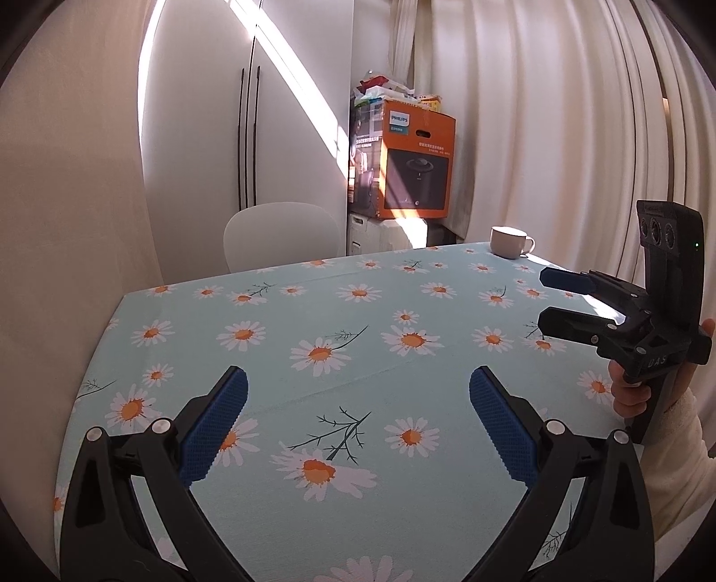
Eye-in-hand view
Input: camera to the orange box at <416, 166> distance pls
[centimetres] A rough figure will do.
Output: 113cm
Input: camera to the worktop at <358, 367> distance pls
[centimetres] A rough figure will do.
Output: 26cm
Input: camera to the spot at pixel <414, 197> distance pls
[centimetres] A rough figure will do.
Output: 119cm
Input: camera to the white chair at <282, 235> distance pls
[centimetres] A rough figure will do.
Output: 89cm
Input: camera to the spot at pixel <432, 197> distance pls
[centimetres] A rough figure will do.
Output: 124cm
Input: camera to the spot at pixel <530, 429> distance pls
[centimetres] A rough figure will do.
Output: 6cm
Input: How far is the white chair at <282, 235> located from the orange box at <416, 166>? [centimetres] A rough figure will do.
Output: 68cm
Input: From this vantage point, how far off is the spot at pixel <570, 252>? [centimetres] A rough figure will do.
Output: 81cm
